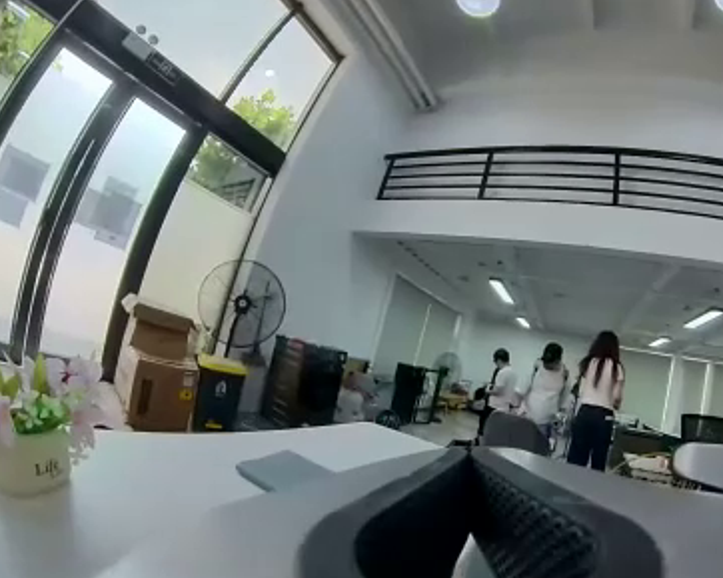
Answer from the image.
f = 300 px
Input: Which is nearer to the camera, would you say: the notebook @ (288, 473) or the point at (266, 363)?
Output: The notebook @ (288, 473).
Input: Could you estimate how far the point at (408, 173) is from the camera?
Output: Approximately 4.0 metres.
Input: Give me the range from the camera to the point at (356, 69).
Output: Approximately 3.6 metres.
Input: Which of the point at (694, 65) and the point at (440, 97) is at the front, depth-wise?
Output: The point at (694, 65).
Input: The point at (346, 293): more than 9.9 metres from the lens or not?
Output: No.
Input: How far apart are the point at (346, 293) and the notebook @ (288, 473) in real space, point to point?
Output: Approximately 3.6 metres.
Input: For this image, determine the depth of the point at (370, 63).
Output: Approximately 3.8 metres.
